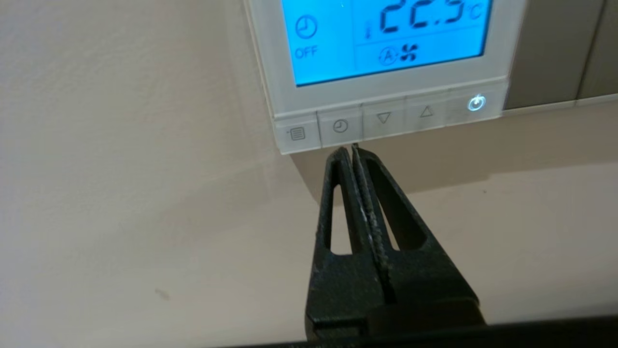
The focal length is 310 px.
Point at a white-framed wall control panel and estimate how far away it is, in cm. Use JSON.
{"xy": [386, 92], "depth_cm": 10.3}
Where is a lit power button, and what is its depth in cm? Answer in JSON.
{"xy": [476, 104], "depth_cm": 10.9}
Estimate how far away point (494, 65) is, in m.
0.102
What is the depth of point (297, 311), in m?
0.199
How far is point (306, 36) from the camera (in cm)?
9.1
